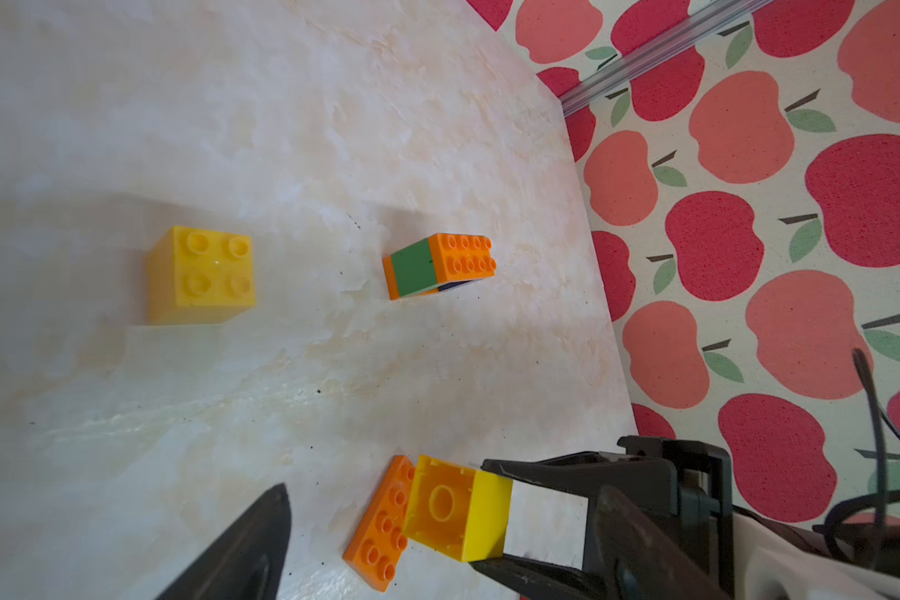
Q: After a quarter turn counterclockwise, is the orange brick at pixel (x=372, y=556) below or above the yellow brick at pixel (x=198, y=261)?
A: Above
Q: Which side of the yellow brick at pixel (x=198, y=261) is the midpoint between the yellow brick at pixel (x=198, y=261) and the orange brick at pixel (x=372, y=556), left or right?
A: Right
